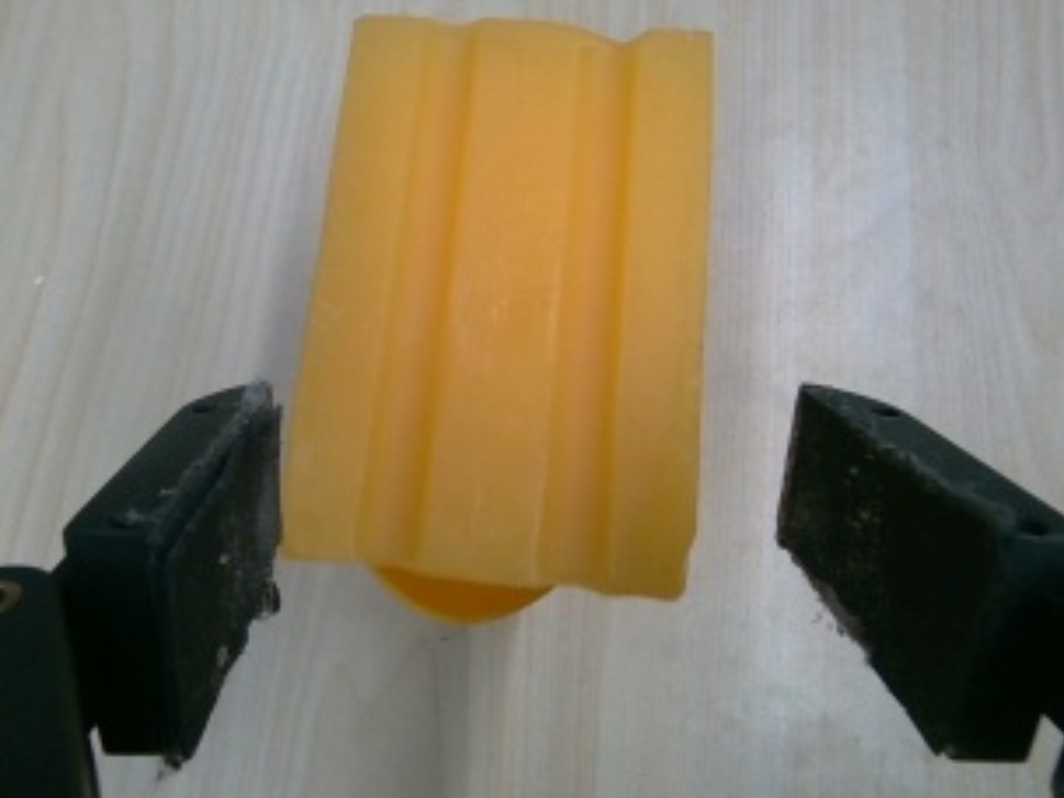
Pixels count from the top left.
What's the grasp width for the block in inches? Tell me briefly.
Approximately 2.7 inches.
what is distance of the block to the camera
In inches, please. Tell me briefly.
Depth: 5.2 inches.
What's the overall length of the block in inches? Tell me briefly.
close to 4.6 inches
